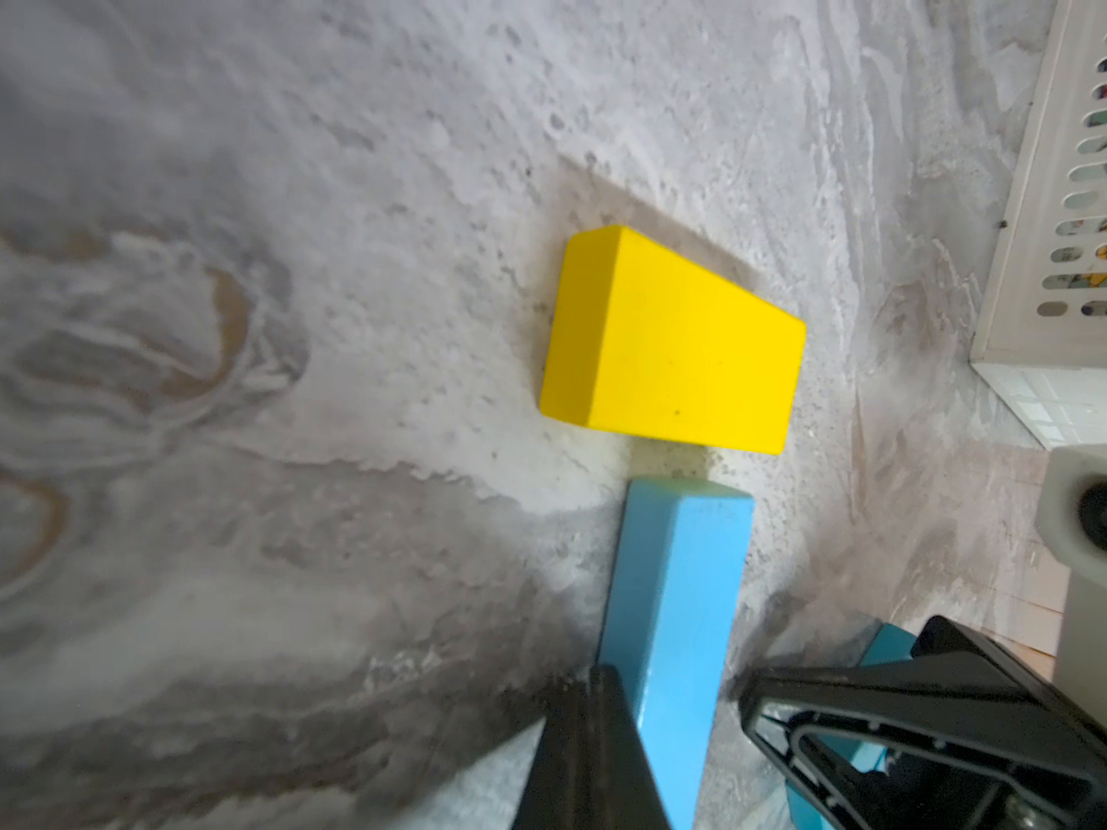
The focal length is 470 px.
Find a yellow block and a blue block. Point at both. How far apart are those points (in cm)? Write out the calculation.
Yellow block: pixel (676, 358), depth: about 8.2 cm
Blue block: pixel (685, 534), depth: about 9.1 cm
Gap across the image: about 3.1 cm
Depth gap = 9.1 - 8.2 = 0.9 cm
Total distance = sqrt(gap across the image^2 + depth gap^2) = sqrt(3.1^2 + 0.9^2) = 3.2 cm
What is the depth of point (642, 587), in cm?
9.3
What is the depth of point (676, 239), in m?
0.098
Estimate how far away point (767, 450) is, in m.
0.104
